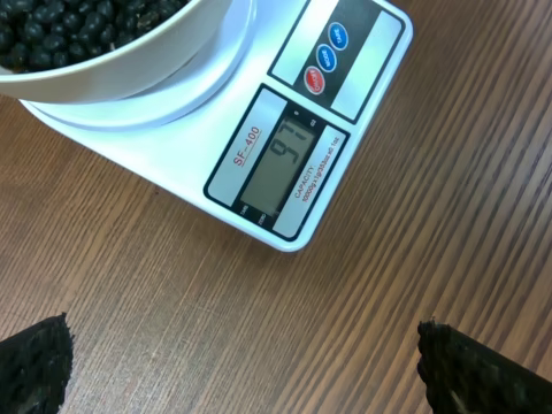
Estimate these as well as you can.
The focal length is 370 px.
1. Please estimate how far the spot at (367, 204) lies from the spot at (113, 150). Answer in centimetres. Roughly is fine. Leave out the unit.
15
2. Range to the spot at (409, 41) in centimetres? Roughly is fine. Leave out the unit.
22
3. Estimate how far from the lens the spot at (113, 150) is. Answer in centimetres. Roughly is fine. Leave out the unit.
19
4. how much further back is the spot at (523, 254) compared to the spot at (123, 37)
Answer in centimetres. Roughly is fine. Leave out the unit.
6
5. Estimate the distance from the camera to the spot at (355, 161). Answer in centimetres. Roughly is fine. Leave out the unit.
22
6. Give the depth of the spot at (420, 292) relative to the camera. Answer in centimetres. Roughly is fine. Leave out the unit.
22
